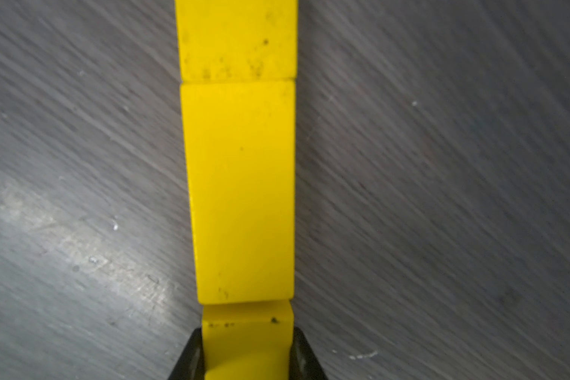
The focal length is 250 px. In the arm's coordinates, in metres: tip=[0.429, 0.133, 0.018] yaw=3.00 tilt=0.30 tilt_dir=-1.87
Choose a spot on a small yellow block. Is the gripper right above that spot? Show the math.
Small yellow block: at (245, 343)
Where the gripper would land: (253, 339)
Gap right in the picture ~ -0.003 m
Gap up in the picture ~ 0.009 m
Picture right, in the arm's axes = (cos(yaw), sin(yaw)) = (cos(3.00), sin(3.00)) = (-0.990, 0.141)
Picture up, in the arm's axes = (-sin(yaw), cos(yaw)) = (-0.141, -0.990)
Move = gap right * picture right + gap up * picture up = -0.003 * (-0.990, 0.141) + 0.009 * (-0.141, -0.990) = (0.002, -0.009) m
Target = tip + move = (0.429, 0.133) + (0.002, -0.009) = (0.431, 0.124) m
Distance to move = sqrt(0.002**2 + (-0.009)**2) = 0.009 m
Lined up (within 0.02 m)? 0.009 < 0.02, so yes
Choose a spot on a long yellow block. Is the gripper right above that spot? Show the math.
Long yellow block: at (237, 22)
Where the gripper would land: (253, 339)
Gap right in the picture ~ -0.005 m
Gap up in the picture ~ 0.094 m
Picture right, in the arm's axes = (cos(yaw), sin(yaw)) = (cos(3.00), sin(3.00)) = (-0.990, 0.141)
Picture up, in the arm's axes = (-sin(yaw), cos(yaw)) = (-0.141, -0.990)
Move = gap right * picture right + gap up * picture up = -0.005 * (-0.990, 0.141) + 0.094 * (-0.141, -0.990) = (-0.008, -0.094) m
Target = tip + move = (0.429, 0.133) + (-0.008, -0.094) = (0.421, 0.039) m
Distance to move = sqrt((-0.008)**2 + (-0.094)**2) = 0.094 m
Lined up (within 0.02 m)? 0.094 >= 0.02, so no
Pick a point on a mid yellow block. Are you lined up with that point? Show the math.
Mid yellow block: at (242, 190)
Where the gripper would land: (253, 339)
Gap right in the picture ~ -0.005 m
Gap up in the picture ~ 0.055 m
Picture right, in the arm's axes = (cos(yaw), sin(yaw)) = (cos(3.00), sin(3.00)) = (-0.990, 0.141)
Picture up, in the arm's axes = (-sin(yaw), cos(yaw)) = (-0.141, -0.990)
Move = gap right * picture right + gap up * picture up = -0.005 * (-0.990, 0.141) + 0.055 * (-0.141, -0.990) = (-0.003, -0.055) m
Target = tip + move = (0.429, 0.133) + (-0.003, -0.055) = (0.426, 0.078) m
Distance to move = sqrt((-0.003)**2 + (-0.055)**2) = 0.055 m
Lined up (within 0.02 m)? 0.055 >= 0.02, so no
